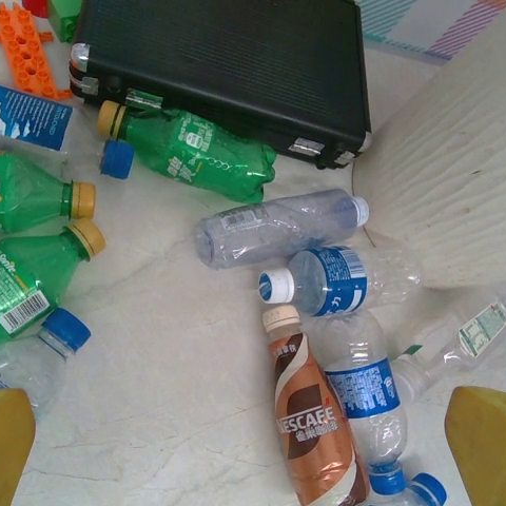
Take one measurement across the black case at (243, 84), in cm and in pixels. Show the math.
Physical size ~ 30.1 cm
Opposite edges: (71, 84), (366, 84)
Apparent size = 366 - 71 = 295 px
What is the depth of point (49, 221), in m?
0.34
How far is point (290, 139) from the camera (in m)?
0.42
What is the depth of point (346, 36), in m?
0.46
